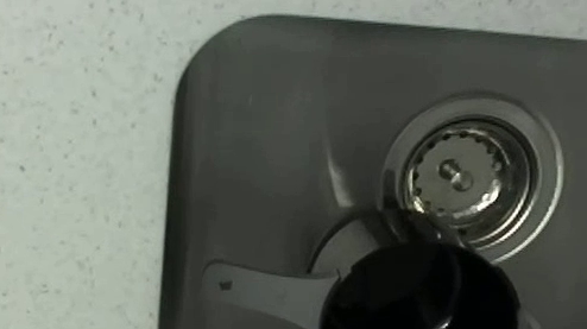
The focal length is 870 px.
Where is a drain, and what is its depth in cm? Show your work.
Position in the image: (475, 156)
Endpoints: (404, 128), (551, 208)
Apparent span = √((551 − 404)² + (208 − 128)²) = 167 px
Real span ≈ 11.1 cm
Distance from the camera = focal length × real span ÷ apparent span = 870 × 11.1 ÷ 167 = 57.8 cm
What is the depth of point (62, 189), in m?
0.390
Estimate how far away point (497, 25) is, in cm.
36.8
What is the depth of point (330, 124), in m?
0.532
